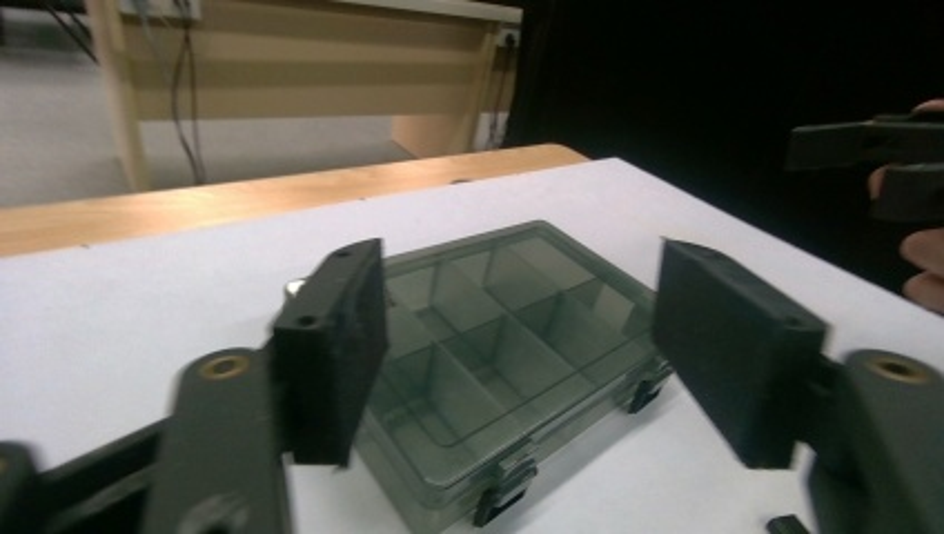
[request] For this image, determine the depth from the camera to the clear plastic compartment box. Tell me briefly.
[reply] It's roughly 10.7 inches from the lens.
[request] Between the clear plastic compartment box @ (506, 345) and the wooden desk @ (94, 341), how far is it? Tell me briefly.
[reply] ~8.5 inches
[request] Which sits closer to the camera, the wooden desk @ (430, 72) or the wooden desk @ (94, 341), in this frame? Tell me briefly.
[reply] I'd say the wooden desk @ (94, 341).
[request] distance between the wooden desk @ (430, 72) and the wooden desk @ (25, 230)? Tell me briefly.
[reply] Best guess: 62.4 inches.
